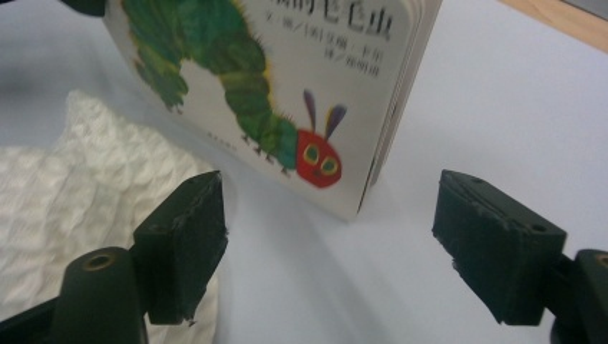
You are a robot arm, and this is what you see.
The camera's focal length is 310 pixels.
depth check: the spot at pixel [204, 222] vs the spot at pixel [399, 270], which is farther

the spot at pixel [399, 270]

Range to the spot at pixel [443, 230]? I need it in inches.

approx. 3.5 inches

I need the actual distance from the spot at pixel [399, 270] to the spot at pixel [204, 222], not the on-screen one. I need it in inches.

approx. 4.7 inches

